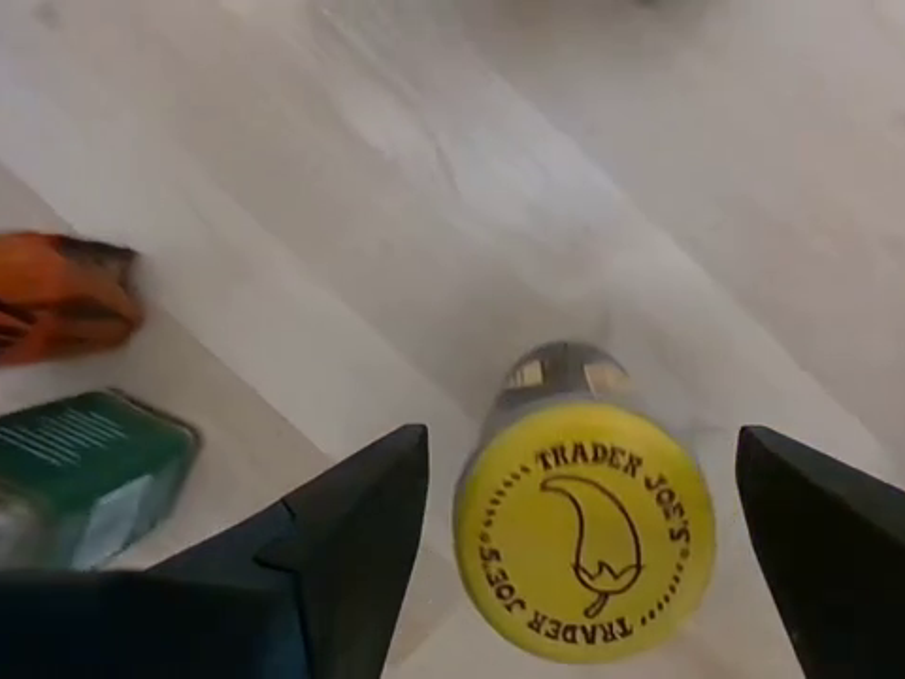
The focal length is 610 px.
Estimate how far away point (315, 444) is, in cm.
22.3
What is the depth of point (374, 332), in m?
0.218
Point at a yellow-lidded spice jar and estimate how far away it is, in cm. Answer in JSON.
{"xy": [583, 529], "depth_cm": 10.7}
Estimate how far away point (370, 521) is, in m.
0.075
